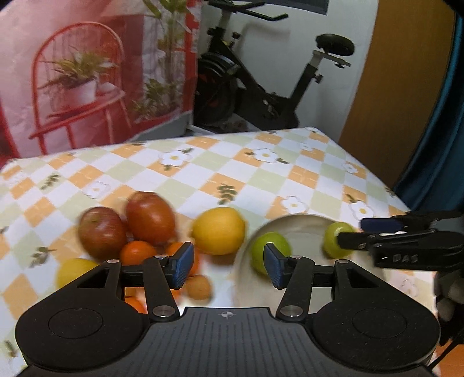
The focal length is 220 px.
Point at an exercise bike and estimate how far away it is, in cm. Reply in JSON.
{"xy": [219, 97], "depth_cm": 126.7}
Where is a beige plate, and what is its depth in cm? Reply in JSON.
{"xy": [303, 230], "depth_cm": 28.2}
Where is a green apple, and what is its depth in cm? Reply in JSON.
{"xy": [257, 259], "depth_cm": 22.2}
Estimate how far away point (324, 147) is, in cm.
50.6
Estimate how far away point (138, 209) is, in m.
0.227
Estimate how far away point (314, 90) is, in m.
1.207
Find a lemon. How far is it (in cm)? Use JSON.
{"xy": [219, 229], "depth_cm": 22.8}
